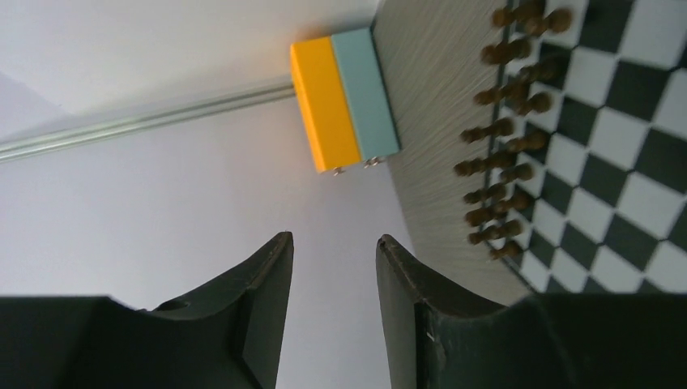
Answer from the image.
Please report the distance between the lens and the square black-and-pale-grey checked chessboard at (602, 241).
10.0 inches
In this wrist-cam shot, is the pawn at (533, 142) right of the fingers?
Yep
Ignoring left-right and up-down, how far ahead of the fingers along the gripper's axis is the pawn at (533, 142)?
5.2 inches
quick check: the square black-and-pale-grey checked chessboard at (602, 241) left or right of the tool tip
Right
